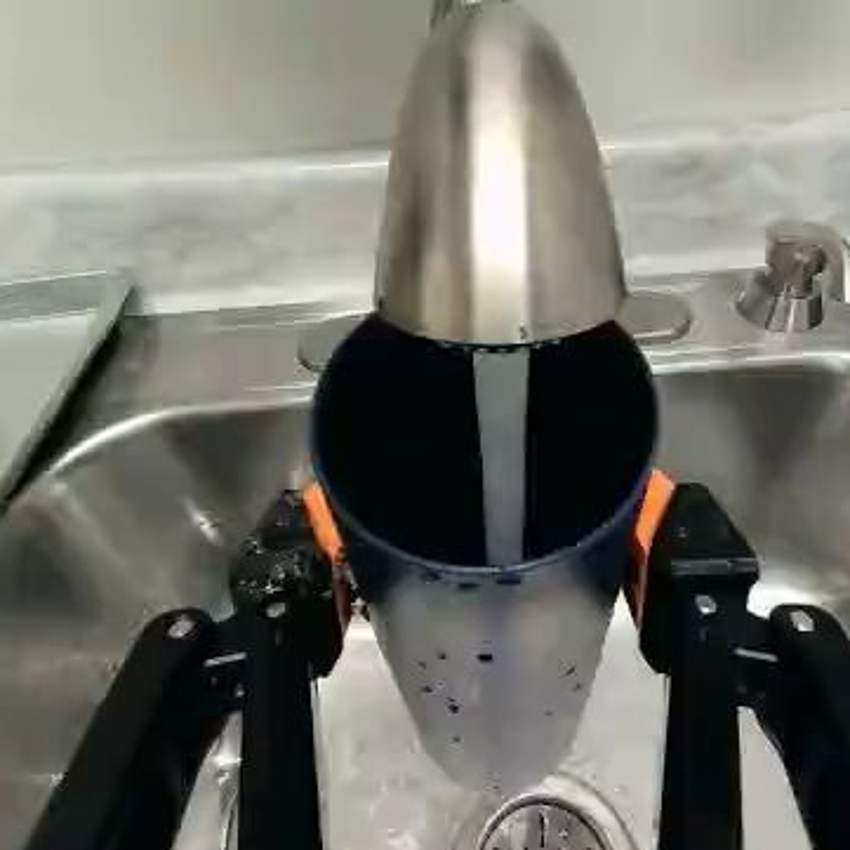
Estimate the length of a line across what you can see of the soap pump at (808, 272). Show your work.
Physical span ~ 7.2 cm
Edge pixels: (782, 332), (829, 227)
Apparent span = sqrt((829 - 782)**2 + (332 - 227)**2) = 115 px
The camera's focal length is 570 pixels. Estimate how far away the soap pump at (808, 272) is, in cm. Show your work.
Depth = focal length * physical span / apparent span = 570 * 7.2 / 115 = 35.7 cm
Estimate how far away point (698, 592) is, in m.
0.124
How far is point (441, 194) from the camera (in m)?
0.108
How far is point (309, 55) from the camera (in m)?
0.363
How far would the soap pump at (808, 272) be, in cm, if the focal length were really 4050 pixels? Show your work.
Depth = focal length * physical span / apparent span = 4050 * 7.2 / 115 = 253.6 cm
